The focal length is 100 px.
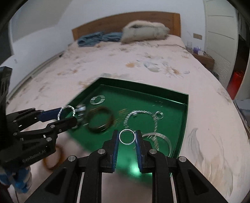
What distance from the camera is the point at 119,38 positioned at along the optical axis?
3.515 ft

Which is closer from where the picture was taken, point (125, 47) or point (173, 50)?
point (173, 50)

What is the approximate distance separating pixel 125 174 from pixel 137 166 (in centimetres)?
2.4

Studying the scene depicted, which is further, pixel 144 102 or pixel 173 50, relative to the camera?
pixel 173 50

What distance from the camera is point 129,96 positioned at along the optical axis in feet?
0.951

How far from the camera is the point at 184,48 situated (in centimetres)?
75.3

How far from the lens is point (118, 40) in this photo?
1090mm

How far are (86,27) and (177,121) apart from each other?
6.353 feet

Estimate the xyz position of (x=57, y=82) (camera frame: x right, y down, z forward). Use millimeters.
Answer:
(-405, -119, 485)

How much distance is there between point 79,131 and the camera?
0.714ft

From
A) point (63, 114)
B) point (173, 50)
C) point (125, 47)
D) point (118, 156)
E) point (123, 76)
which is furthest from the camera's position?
point (125, 47)

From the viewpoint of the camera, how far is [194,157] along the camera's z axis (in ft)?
0.404

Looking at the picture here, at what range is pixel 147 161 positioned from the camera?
0.224 feet

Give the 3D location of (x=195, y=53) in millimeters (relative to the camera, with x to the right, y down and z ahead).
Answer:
(958, -681, 964)

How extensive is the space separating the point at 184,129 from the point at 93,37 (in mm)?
1479

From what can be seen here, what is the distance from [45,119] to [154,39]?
1.131 meters

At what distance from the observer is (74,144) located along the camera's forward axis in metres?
0.190
